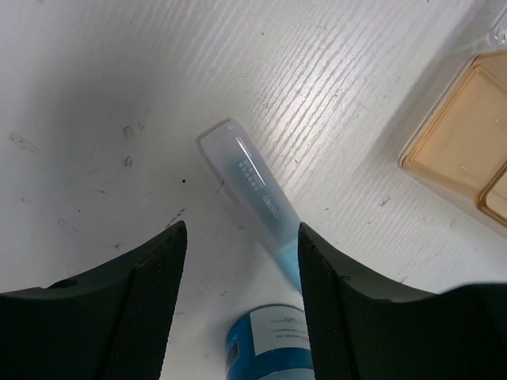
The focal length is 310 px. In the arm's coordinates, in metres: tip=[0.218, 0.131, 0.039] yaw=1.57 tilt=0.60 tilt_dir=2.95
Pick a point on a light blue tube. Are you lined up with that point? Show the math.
Light blue tube: at (252, 188)
Spot straight below the gripper: (235, 207)
Offset right in the image ~ 0.009 m
Offset up in the image ~ 0.011 m
Image right, in the arm's axes = (cos(yaw), sin(yaw)) = (cos(1.57), sin(1.57)) = (0.001, 1.000)
Image up, in the arm's axes = (-sin(yaw), cos(yaw)) = (-1.000, 0.001)
Move = offset right * image right + offset up * image up = 0.009 * (0.001, 1.000) + 0.011 * (-1.000, 0.001) = (-0.011, 0.009) m
Goal = tip + move = (0.218, 0.131) + (-0.011, 0.009) = (0.207, 0.140) m
Distance to move = sqrt((-0.011)**2 + 0.009**2) = 0.014 m
Lined up (within 0.02 m)? 0.014 < 0.02, so yes
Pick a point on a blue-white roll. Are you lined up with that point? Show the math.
Blue-white roll: at (269, 350)
Spot straight below the gripper: (235, 207)
Offset right in the image ~ 0.015 m
Offset up in the image ~ -0.070 m
Image right, in the arm's axes = (cos(yaw), sin(yaw)) = (cos(1.57), sin(1.57)) = (0.001, 1.000)
Image up, in the arm's axes = (-sin(yaw), cos(yaw)) = (-1.000, 0.001)
Move = offset right * image right + offset up * image up = 0.015 * (0.001, 1.000) + (-0.070) * (-1.000, 0.001) = (0.070, 0.015) m
Goal = tip + move = (0.218, 0.131) + (0.070, 0.015) = (0.288, 0.146) m
Distance to move = sqrt(0.070**2 + 0.015**2) = 0.072 m
Lined up (within 0.02 m)? 0.072 >= 0.02, so no
